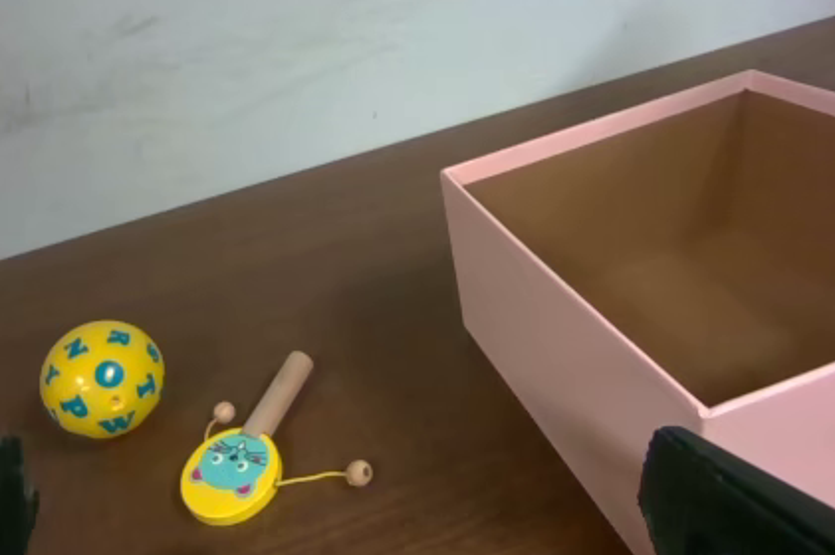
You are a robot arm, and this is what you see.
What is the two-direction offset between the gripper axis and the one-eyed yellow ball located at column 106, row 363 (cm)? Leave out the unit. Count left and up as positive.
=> +12.2, -13.2
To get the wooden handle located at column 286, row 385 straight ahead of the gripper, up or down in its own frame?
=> down
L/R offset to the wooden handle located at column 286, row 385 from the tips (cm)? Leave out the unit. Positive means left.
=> +3.0
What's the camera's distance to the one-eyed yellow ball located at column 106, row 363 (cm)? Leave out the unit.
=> 33.1
